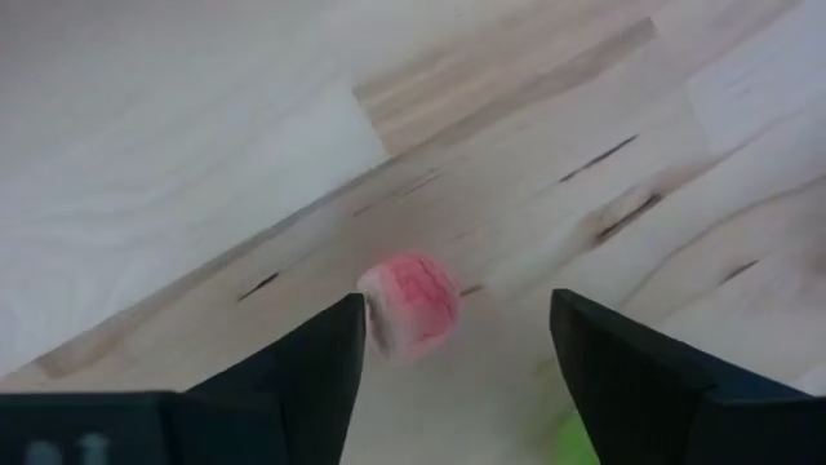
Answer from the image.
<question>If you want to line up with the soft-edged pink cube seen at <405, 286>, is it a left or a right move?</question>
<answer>Left</answer>
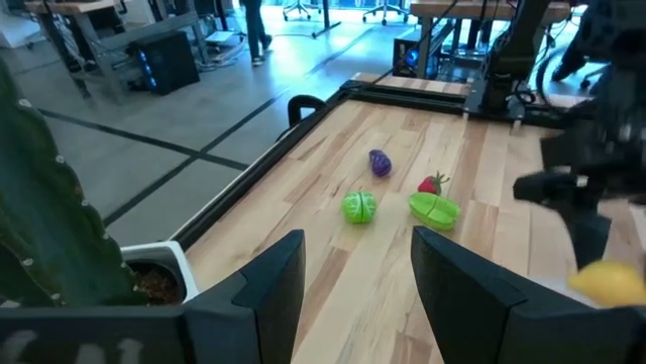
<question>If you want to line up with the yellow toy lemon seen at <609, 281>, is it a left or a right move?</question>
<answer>Right</answer>
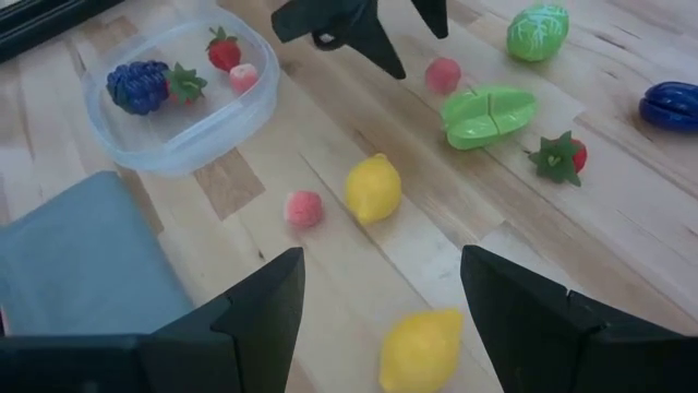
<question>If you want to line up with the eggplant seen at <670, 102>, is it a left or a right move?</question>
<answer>Right</answer>
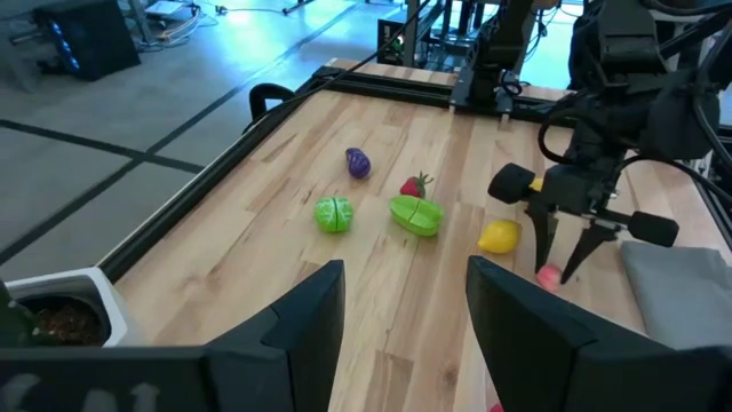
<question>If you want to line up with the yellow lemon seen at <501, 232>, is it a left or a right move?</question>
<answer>Right</answer>
